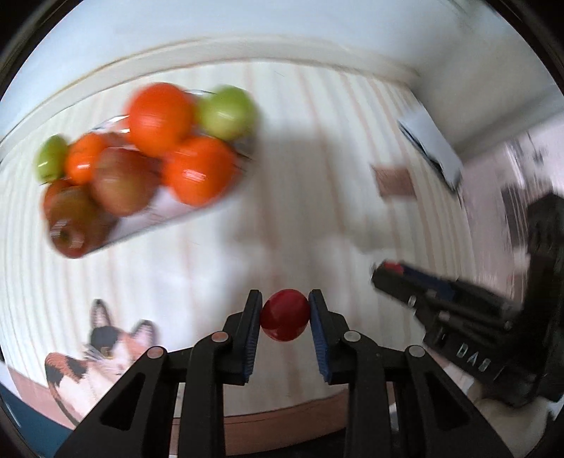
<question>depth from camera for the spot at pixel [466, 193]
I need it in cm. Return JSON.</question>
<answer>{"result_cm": 30.2}</answer>
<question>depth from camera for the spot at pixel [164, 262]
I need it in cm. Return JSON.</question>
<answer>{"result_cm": 19.2}</answer>
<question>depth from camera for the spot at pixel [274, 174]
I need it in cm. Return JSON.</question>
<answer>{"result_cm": 23.0}</answer>
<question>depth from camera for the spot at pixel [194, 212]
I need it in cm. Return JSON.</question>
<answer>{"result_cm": 20.6}</answer>
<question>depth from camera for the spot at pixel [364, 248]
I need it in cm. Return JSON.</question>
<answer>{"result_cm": 23.9}</answer>
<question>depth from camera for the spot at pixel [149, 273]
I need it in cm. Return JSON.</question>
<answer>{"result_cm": 18.7}</answer>
